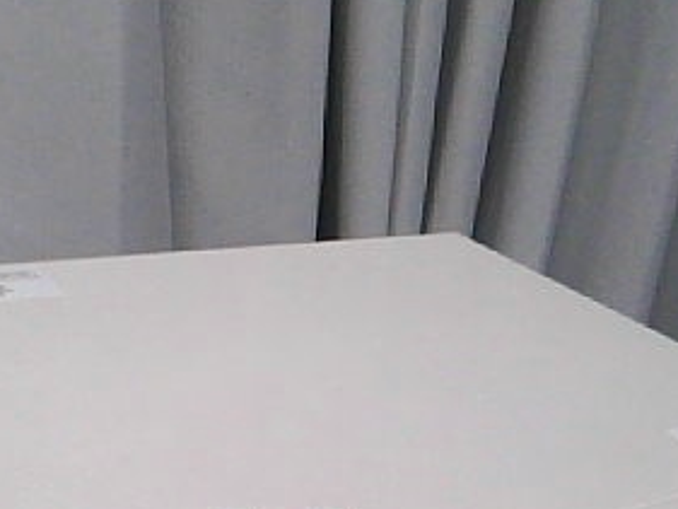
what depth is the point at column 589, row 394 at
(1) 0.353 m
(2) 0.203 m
(1)
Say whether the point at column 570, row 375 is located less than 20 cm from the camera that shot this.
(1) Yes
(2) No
(2)
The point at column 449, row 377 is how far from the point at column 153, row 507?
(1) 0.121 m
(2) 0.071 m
(1)
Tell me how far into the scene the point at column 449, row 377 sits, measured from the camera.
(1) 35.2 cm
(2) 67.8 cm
(1)
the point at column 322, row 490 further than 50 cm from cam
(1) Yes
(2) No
(2)
